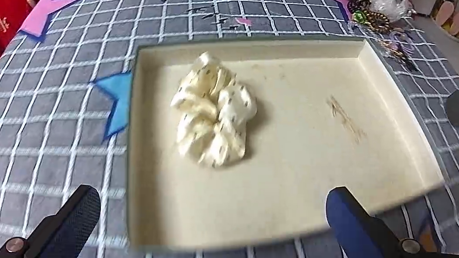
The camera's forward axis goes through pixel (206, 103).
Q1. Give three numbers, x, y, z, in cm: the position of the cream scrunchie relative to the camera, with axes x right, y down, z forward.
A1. (0.5, -0.4, 23.7)

